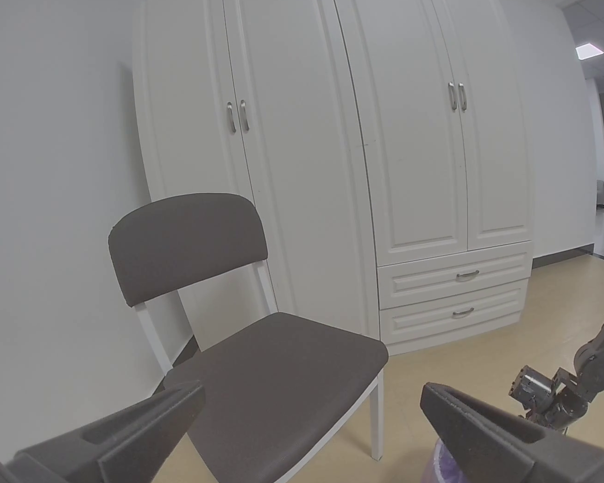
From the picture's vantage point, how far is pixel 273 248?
0.87 meters

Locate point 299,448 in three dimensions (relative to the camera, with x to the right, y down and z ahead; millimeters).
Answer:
(-5, 284, 258)

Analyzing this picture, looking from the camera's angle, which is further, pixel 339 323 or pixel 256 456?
pixel 339 323

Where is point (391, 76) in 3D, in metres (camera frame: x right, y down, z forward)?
(0.308, -0.592, 0.733)

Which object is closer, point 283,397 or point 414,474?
point 283,397

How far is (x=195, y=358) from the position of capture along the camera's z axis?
50.0cm

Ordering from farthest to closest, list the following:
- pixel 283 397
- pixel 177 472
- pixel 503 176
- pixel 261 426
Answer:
pixel 503 176
pixel 177 472
pixel 283 397
pixel 261 426

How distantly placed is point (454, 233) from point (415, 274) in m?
0.23

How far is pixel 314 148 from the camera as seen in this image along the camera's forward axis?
79.3 centimetres

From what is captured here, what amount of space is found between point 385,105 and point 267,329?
81.7cm

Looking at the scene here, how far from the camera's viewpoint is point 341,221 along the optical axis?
0.84 m

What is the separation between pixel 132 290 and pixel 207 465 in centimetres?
36.3

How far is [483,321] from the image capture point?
92.1cm

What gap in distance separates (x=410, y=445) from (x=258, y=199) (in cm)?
95.4

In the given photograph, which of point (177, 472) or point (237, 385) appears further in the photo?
point (177, 472)

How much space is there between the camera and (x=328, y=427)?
0.29 metres

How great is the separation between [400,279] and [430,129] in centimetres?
57.2

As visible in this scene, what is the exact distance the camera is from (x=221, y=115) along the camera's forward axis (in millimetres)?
768

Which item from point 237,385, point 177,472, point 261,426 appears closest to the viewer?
point 261,426

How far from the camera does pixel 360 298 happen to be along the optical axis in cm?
90.4

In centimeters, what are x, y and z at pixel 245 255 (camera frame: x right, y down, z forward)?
(-15.1, 3.6, 63.1)

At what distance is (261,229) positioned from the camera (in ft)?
2.21

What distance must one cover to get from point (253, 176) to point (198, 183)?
7.92 inches
